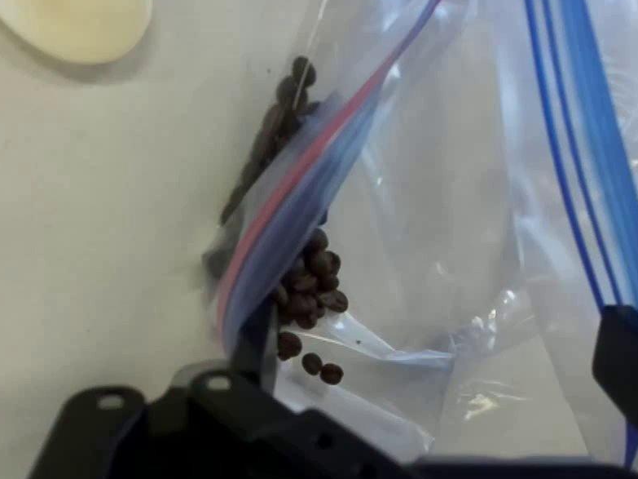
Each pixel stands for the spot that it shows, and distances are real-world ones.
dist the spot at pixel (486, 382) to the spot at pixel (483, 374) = 0.6 cm
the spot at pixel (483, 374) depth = 30.3 cm
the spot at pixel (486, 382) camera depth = 30.5 cm
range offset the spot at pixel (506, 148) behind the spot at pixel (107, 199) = 8.4 cm
